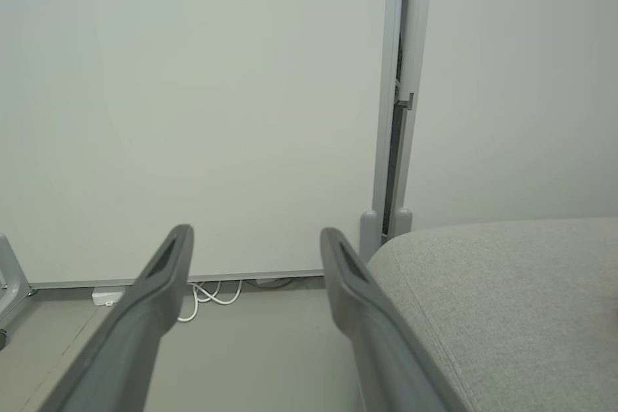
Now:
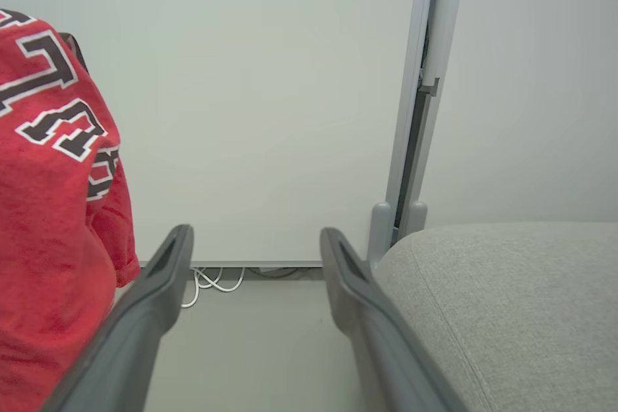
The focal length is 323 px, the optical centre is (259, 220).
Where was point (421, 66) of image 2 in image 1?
[397, 82]
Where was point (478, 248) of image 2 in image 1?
[452, 247]
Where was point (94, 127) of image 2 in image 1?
moved
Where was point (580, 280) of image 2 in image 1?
[543, 270]
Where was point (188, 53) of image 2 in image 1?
[179, 79]
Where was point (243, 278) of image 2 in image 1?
[241, 291]
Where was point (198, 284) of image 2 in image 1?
[197, 298]
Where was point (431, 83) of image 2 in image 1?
[406, 98]
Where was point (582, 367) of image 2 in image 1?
[541, 345]
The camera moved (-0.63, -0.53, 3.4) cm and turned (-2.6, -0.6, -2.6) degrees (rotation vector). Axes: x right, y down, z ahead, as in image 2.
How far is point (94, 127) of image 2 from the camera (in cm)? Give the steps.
Same point in image 1: it moved, so can't triangulate
Depth ≈ 15.6 cm
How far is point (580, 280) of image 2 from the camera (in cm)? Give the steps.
Same point in image 1: (543, 270)
Lens distortion: too large to triangulate
Depth ≈ 29.2 cm
